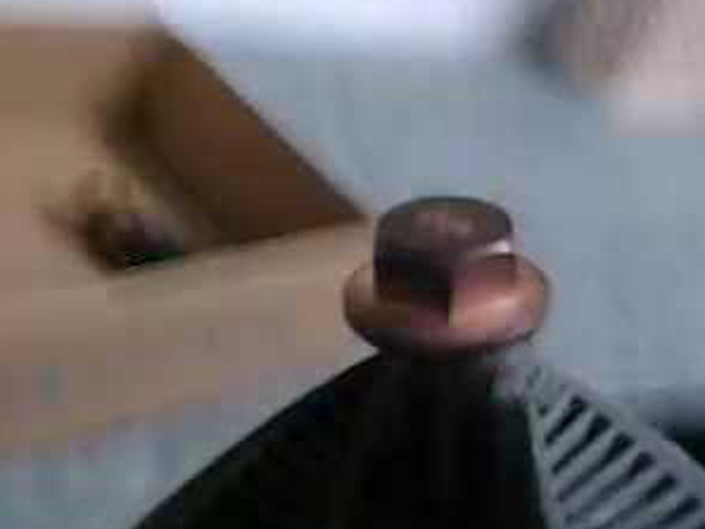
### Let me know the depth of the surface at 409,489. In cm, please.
Approximately 12.3 cm

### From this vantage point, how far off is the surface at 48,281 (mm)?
Approximately 324 mm

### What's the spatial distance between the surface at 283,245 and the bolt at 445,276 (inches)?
Approximately 9.7 in

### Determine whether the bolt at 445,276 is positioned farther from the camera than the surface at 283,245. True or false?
False

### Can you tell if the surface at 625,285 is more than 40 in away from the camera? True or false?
False

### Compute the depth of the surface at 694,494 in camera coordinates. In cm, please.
Approximately 10.0 cm

